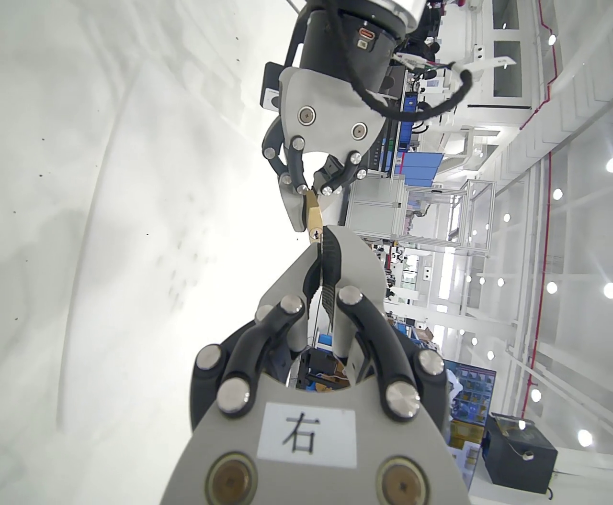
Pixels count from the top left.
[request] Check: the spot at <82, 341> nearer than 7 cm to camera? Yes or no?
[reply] No
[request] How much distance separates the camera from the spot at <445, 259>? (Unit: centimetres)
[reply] 613 cm
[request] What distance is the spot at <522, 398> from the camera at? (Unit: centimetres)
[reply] 423 cm
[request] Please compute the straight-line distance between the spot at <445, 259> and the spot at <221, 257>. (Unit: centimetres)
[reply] 697 cm
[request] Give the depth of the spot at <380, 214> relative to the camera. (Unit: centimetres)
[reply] 311 cm
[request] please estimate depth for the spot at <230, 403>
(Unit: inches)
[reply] 2 in
